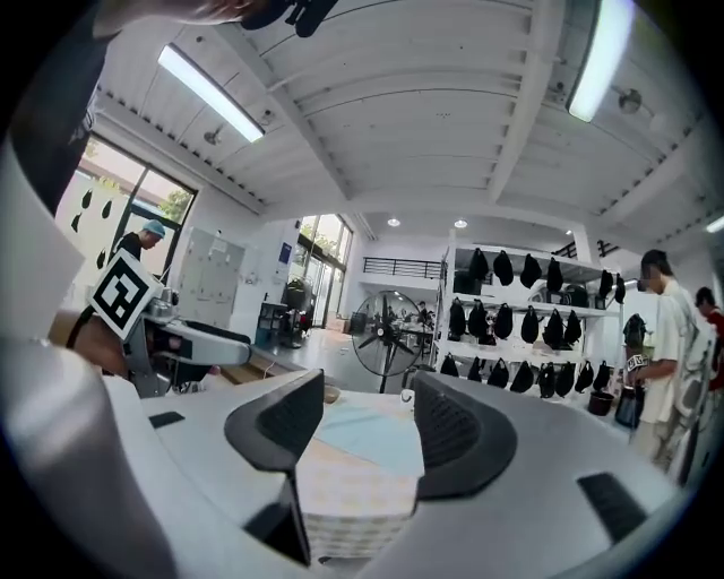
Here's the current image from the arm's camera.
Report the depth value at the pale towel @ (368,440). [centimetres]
Depth: 49.3 cm.
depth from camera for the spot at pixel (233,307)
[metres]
Its depth is about 2.303 m.
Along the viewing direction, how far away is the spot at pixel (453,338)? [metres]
The spot at pixel (453,338) sits about 1.245 m away.
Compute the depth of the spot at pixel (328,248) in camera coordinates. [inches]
Maybe 231.8 in.
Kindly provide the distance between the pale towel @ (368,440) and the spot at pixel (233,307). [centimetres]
approx 278.1 cm
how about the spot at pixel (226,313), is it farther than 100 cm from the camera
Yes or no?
Yes.
